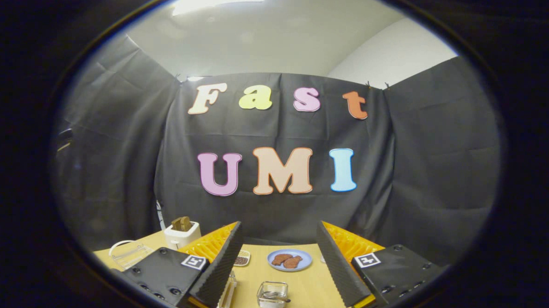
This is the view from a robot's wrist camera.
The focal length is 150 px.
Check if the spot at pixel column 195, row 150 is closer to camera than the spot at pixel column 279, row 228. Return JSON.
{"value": false}
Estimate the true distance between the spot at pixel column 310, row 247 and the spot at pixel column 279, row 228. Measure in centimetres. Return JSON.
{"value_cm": 24.6}
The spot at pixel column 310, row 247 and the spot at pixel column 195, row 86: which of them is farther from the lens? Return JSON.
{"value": "spot at pixel column 195, row 86"}
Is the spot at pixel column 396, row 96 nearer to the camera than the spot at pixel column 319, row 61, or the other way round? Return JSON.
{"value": "spot at pixel column 396, row 96"}
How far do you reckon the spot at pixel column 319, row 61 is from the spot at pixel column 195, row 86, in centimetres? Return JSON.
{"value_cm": 214.3}
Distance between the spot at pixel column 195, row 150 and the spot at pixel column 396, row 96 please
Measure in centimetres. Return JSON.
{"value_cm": 165.6}
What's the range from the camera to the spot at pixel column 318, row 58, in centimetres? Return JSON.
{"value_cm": 205.4}
